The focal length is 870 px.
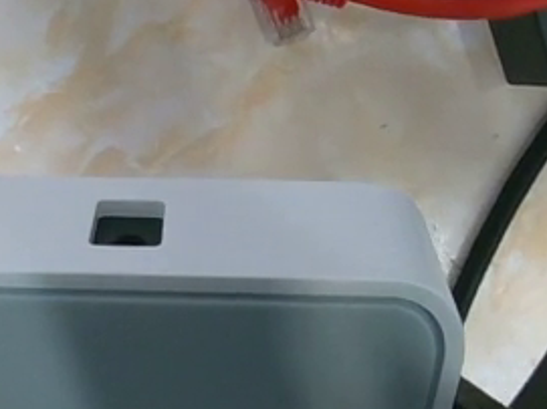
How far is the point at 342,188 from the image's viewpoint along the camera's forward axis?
0.113 meters

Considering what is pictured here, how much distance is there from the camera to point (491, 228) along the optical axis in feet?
0.911

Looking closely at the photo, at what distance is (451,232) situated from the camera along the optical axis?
0.276 m

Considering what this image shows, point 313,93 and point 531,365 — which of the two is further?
point 531,365

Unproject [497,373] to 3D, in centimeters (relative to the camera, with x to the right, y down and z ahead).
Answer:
(7.1, 5.5, 28.9)

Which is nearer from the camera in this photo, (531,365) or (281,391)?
(281,391)

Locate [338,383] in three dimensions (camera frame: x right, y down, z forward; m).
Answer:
(0.007, 0.022, 0.105)

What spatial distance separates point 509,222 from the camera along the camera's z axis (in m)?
0.281

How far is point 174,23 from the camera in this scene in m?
0.240

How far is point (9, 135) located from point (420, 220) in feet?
0.499

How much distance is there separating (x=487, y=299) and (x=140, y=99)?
0.127 m

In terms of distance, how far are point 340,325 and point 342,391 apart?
10 mm

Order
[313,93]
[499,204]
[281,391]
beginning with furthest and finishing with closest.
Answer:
[499,204], [313,93], [281,391]

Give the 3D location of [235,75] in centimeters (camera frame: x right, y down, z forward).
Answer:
(-1.1, -3.6, 24.7)

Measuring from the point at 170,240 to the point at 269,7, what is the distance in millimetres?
153

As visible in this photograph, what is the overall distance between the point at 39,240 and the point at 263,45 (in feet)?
0.520

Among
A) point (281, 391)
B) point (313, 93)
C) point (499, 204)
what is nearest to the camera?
point (281, 391)

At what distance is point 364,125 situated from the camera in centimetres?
26.1

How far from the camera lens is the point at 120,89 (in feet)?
0.782

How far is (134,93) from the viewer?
9.43 inches

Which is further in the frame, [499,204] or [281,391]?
[499,204]

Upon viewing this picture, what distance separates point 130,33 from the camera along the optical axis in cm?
23.7

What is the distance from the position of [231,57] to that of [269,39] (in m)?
0.012
